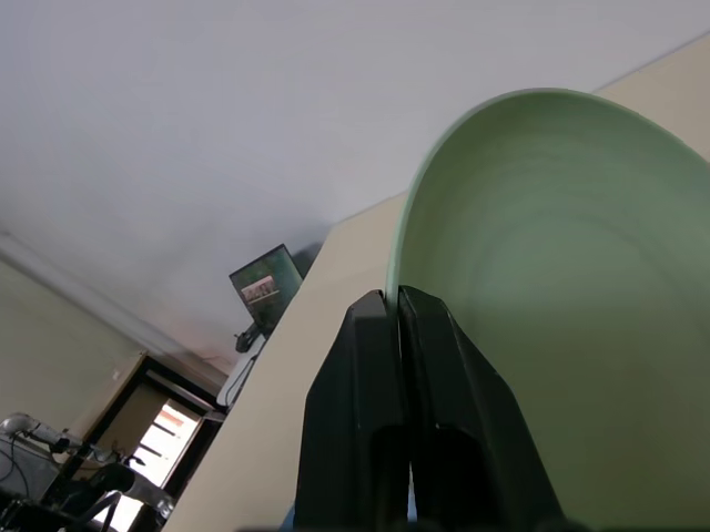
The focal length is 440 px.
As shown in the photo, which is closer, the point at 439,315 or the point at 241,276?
the point at 439,315

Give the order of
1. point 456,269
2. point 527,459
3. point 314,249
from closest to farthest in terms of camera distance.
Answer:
1. point 527,459
2. point 456,269
3. point 314,249

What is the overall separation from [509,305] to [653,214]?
7.7cm

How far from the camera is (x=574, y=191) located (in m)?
0.155

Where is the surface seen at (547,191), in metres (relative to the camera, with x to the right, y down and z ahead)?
(0.068, -0.026, 0.150)

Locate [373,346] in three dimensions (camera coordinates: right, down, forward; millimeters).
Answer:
(4, 14, 74)

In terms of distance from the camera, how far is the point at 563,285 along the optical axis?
14.7 cm

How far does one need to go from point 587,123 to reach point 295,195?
76.4cm

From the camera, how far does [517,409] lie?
0.220 feet

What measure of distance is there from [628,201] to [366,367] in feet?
0.466

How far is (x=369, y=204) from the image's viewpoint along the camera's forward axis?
829 millimetres

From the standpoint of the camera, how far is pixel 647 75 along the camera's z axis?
1.543 ft

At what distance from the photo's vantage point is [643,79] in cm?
47.1

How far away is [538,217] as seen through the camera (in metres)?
0.148

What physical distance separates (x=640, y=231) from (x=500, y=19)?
0.444 m

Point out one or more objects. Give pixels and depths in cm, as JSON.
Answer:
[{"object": "green dish", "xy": [578, 289], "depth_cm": 14.9}]

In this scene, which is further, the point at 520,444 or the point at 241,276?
the point at 241,276

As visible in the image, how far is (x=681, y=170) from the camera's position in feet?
0.527
